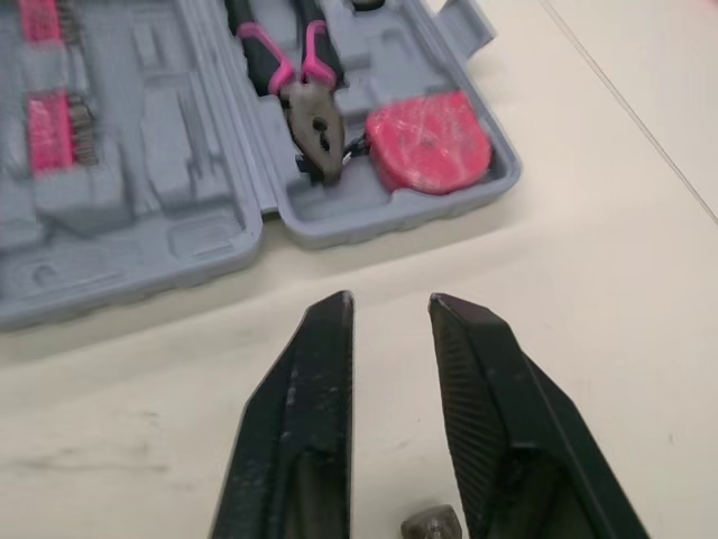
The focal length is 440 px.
1. Compute the depth difference, point column 604, row 124 minus point column 295, row 337. In cm, please.
17.8 cm
2. Compute the depth difference, point column 134, row 46 minus point column 267, row 288. In cm, please.
4.5 cm
3. Work out how far point column 187, row 101 is from the camera's viewpoint. In cm, please.
21.1 cm
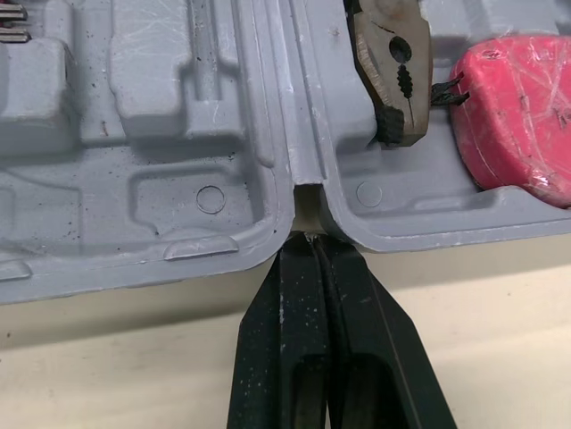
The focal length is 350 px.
4. Compute the depth difference, point column 146, row 86 minus point column 311, row 307. In cm, please.
2.3 cm
5. Work out how far point column 86, row 138 is from the camera's viewpoint. In cm, please.
9.2 cm
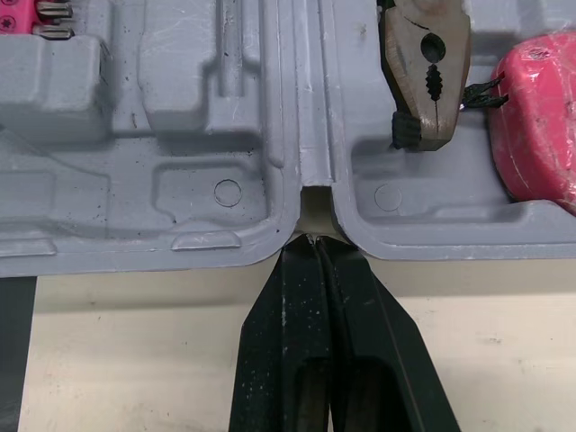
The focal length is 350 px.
6. Work out how far point column 194, row 406 is from the camera's viewpoint. In cm, please.
9.5 cm
